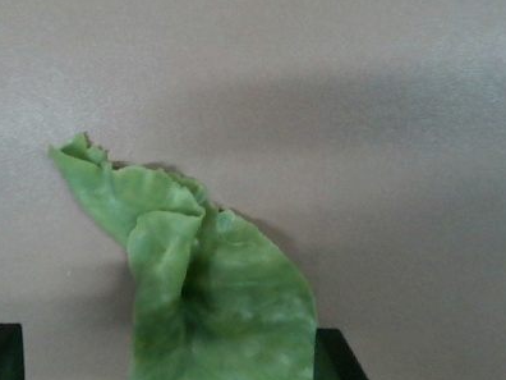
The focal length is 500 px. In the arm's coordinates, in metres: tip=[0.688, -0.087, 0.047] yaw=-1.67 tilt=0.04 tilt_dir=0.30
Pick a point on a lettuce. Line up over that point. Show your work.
Lettuce: pixel (224, 305)
Where the gripper would land: (176, 315)
Error right in the image ≈ 0.020 m
Error up in the image ≈ 0.003 m
Image right, in the arm's axes = (cos(yaw), sin(yaw)) = (cos(-1.67), sin(-1.67)) = (-0.099, -0.995)
Image up, in the arm's axes = (-sin(yaw), cos(yaw)) = (0.995, -0.099)
Move = error right * image right + error up * image up = 0.020 * (-0.099, -0.995) + 0.003 * (0.995, -0.099) = (0.001, -0.020) m
Goal = tip + move = (0.688, -0.087) + (0.001, -0.020) = (0.689, -0.107) m
Length of the move = sqrt(0.001^2 + (-0.020)^2) = 0.02002 m
Lined up before the move (within 0.02 m)? 0.02002 >= 0.02, so no
